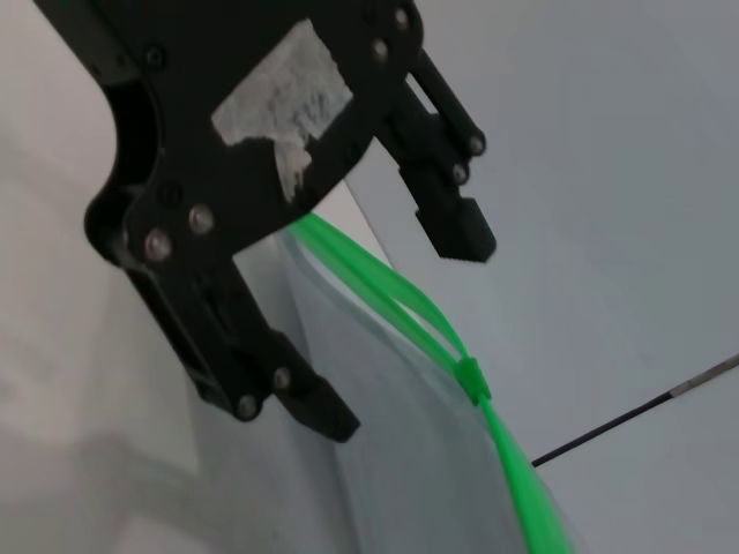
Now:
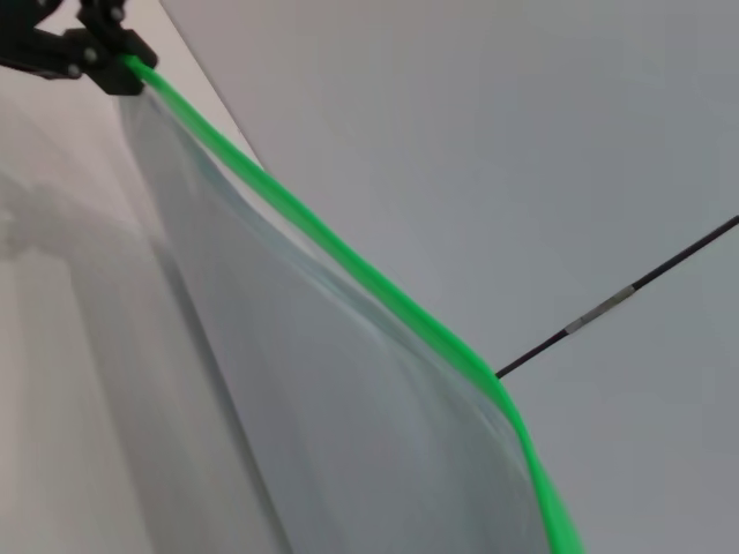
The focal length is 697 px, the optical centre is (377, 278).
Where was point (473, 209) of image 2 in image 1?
[572, 259]
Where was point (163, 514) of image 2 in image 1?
out of view
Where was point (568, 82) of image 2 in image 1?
[684, 136]
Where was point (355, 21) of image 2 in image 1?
[458, 63]
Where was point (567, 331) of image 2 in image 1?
[672, 394]
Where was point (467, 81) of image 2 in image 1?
[573, 128]
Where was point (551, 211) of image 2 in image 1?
[658, 268]
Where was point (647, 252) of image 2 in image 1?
out of view
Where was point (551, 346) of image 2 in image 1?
[650, 408]
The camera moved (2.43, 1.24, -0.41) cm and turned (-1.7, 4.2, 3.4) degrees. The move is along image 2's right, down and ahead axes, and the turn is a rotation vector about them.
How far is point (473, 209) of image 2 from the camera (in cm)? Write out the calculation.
In image 1: (572, 259)
Lens distortion: small
Corrected for the turn = (572, 259) rotated by (1.7, -4.2, -3.4) degrees = (516, 229)
Disparity in x = 516 - 473 = 43 px
Pixels from centre = 516 - 377 = 139 px
Depth = (focal length * move right - pixels from centre * move ahead) / disparity = (697 * 2.43 - 139 * (-0.41)) / 43 = (1693.71 - (-56.99)) / 43 = 1750.7 / 43 = 40.7 cm
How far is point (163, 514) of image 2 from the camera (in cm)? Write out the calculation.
In image 1: out of view, so can't triangulate
Depth by eye: about 30.9 cm
